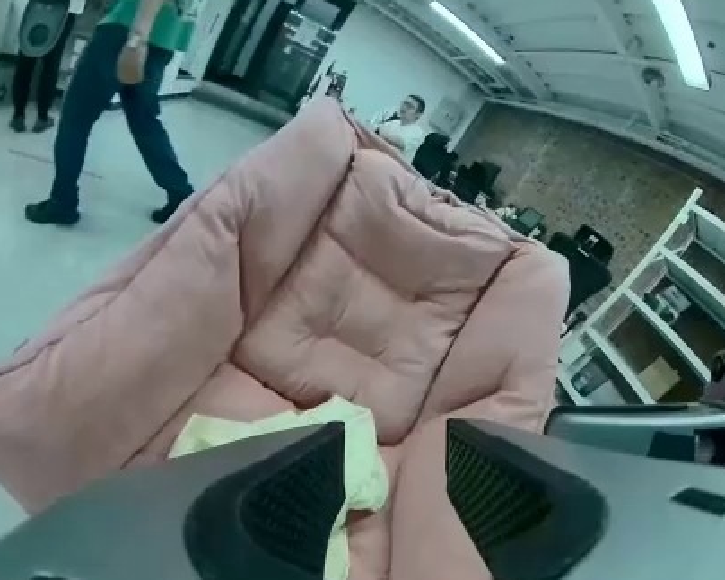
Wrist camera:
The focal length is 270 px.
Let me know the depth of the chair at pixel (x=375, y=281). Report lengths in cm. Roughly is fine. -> 52 centimeters
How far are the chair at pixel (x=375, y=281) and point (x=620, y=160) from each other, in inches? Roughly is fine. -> 140 inches
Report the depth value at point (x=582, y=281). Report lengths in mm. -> 1496 millimeters
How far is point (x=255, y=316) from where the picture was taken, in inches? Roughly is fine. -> 18 inches
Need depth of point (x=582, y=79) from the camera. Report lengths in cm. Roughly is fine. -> 215 centimeters
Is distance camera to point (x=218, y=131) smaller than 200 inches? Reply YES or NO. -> YES
